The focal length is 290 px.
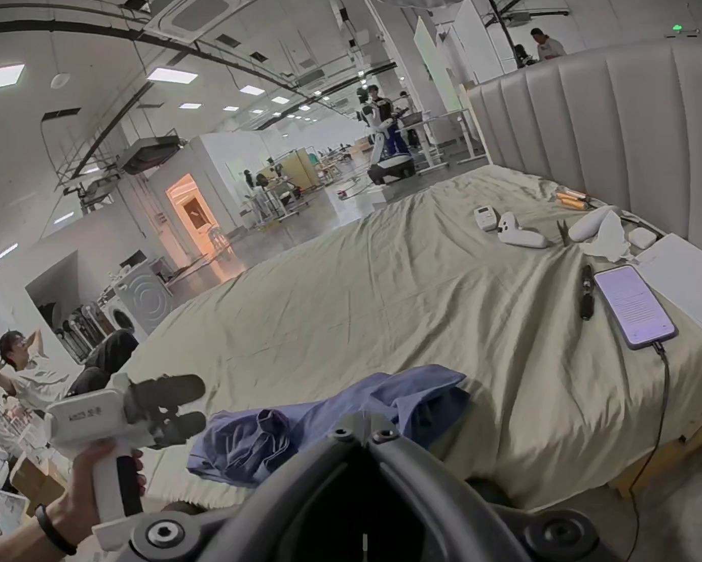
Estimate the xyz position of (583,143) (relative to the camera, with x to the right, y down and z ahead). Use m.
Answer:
(0.525, -0.323, 0.467)

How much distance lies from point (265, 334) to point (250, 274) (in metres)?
0.669

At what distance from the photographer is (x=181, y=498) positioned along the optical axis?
13.10 inches

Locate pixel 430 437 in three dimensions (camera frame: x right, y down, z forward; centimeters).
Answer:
(8.6, 17.1, 27.7)

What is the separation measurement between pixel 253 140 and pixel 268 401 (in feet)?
24.870

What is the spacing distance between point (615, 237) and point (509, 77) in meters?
0.607

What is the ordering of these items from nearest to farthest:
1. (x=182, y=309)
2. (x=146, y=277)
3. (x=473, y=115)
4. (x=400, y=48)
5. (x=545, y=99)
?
(x=545, y=99) < (x=473, y=115) < (x=182, y=309) < (x=146, y=277) < (x=400, y=48)

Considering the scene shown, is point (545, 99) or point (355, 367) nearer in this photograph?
point (355, 367)

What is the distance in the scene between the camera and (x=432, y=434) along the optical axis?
278 millimetres

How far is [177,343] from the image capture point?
961 millimetres

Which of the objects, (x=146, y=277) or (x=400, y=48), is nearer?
(x=146, y=277)

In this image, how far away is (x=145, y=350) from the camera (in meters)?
1.103

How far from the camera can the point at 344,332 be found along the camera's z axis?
0.555 meters

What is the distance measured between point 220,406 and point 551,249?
0.722 meters

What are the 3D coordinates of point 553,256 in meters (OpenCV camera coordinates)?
(0.368, -0.047, 0.441)

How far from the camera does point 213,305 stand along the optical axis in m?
1.149

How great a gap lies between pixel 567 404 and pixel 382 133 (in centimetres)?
433.7

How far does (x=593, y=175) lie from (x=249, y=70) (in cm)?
740.9

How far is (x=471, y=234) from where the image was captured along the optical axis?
0.657 meters

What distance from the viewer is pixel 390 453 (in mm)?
77

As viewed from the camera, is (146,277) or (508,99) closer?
(508,99)

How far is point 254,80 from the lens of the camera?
19.095 ft

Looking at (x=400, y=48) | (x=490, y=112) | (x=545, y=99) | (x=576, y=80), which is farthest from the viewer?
(x=400, y=48)
